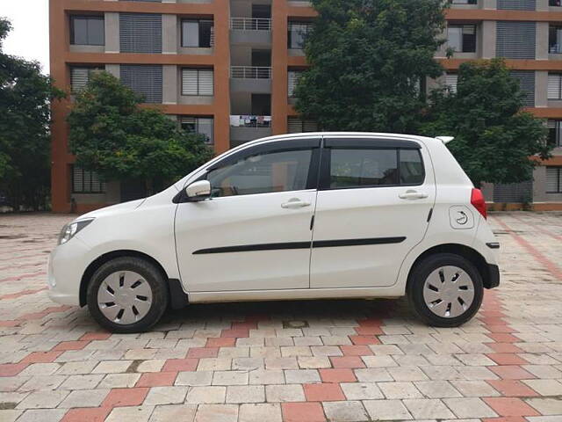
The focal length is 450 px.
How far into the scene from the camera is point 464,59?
2825cm

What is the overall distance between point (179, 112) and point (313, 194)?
2410 cm

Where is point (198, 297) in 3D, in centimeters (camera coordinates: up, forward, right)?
(-84, 438, -79)

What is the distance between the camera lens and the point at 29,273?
7.85m

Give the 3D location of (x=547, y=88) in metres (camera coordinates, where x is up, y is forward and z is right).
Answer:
(7.73, 28.59, 16.81)

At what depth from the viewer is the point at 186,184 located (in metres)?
4.41

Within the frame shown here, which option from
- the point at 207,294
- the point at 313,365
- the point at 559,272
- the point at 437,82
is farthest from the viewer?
the point at 437,82

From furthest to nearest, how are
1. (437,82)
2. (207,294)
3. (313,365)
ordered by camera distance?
(437,82)
(207,294)
(313,365)

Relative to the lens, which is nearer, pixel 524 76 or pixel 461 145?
pixel 461 145

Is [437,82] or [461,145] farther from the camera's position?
[437,82]

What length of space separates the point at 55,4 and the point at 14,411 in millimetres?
28970

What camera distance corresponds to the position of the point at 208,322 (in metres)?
4.78

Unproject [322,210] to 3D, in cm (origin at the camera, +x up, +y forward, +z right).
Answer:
(0, 436, 40)

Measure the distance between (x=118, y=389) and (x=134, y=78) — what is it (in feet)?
86.4

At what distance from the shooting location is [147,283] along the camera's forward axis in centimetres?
429

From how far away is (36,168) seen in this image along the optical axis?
100ft

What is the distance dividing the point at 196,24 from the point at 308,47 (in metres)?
7.27

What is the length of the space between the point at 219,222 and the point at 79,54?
1046 inches

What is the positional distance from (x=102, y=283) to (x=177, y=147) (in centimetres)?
1977

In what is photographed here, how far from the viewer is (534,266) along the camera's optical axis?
8.62m

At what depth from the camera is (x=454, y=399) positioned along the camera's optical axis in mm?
3057

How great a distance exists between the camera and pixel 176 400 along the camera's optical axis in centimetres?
304

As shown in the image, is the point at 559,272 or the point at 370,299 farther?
the point at 559,272
